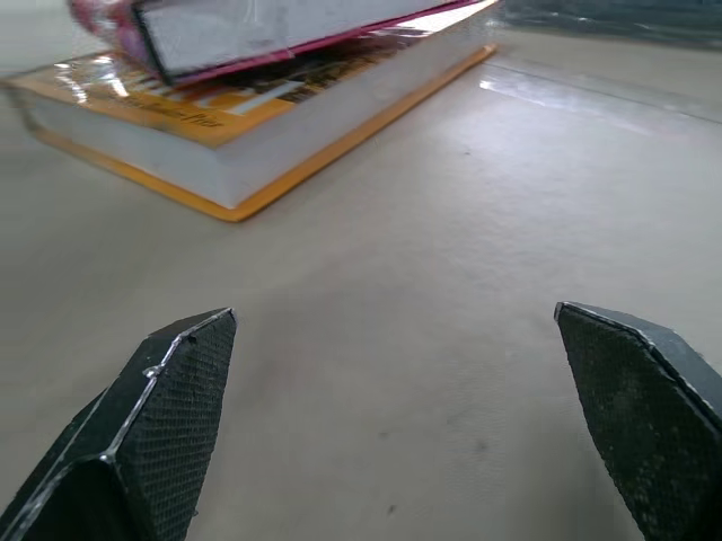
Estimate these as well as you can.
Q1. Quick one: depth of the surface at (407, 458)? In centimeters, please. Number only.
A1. 10

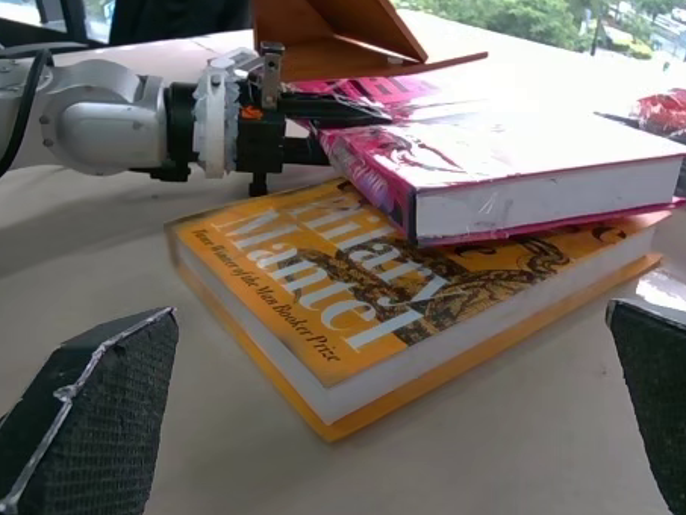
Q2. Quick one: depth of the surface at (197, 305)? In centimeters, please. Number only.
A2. 31

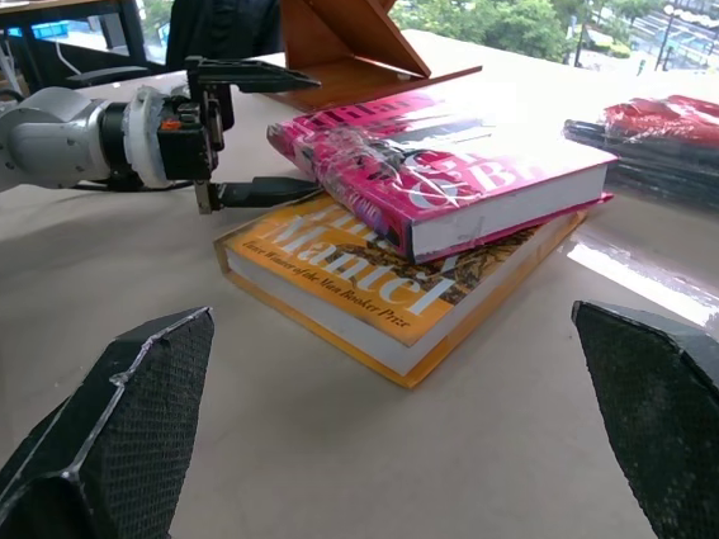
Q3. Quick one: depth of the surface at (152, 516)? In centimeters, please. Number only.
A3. 7

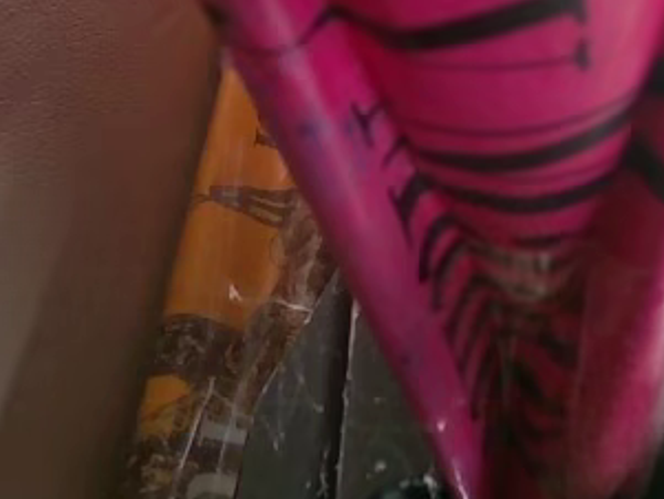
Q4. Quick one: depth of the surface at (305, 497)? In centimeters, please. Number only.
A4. 7

